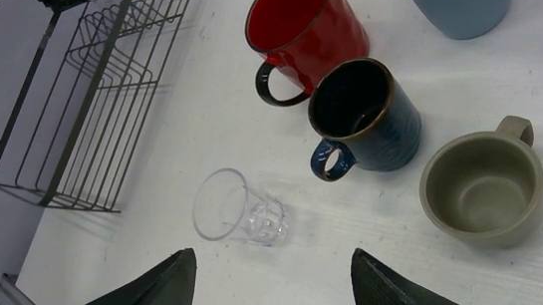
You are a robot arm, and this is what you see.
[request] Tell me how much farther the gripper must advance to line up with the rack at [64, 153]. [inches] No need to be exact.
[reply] 10 inches.
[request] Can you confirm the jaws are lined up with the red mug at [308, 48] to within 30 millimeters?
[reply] No.
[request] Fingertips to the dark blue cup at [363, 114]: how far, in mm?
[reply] 200 millimeters.
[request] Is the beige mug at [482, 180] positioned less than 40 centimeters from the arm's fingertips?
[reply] Yes.
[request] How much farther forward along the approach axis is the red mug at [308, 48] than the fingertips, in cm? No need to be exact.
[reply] 22 centimeters.
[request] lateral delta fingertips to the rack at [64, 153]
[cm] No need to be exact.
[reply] Left by 25 centimeters.
